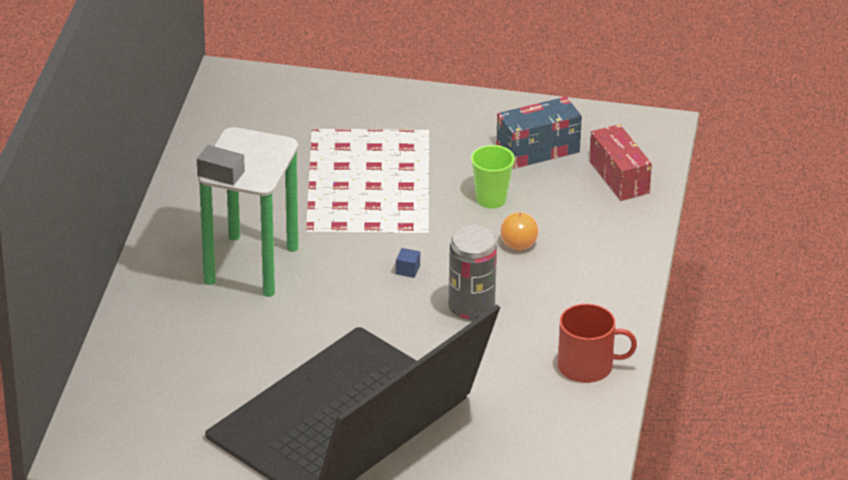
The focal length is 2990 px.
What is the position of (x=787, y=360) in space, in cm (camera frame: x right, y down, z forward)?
(70.8, 23.5, 582.6)

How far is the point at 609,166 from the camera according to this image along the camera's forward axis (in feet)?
17.122

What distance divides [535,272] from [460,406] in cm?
36.6

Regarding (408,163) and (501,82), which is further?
(501,82)

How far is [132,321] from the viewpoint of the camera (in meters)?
4.944

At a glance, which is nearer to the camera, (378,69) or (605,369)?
(605,369)

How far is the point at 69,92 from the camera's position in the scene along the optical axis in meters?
4.618

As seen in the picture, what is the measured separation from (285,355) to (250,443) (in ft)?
0.759

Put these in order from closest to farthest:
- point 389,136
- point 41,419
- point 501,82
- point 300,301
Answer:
point 41,419
point 300,301
point 389,136
point 501,82

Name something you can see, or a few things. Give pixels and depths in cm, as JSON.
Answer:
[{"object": "jar", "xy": [472, 272], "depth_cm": 488.5}, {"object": "box", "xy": [620, 162], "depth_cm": 518.8}]

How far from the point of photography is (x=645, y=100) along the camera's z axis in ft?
21.322

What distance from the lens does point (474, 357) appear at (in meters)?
4.700

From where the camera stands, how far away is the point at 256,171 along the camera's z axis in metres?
4.899

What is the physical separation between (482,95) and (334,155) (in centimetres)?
32.4

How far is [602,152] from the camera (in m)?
5.233

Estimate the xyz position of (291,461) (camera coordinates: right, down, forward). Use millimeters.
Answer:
(-206, 345, 4664)

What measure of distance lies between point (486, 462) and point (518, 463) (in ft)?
0.164

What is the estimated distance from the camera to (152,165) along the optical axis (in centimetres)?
523.6
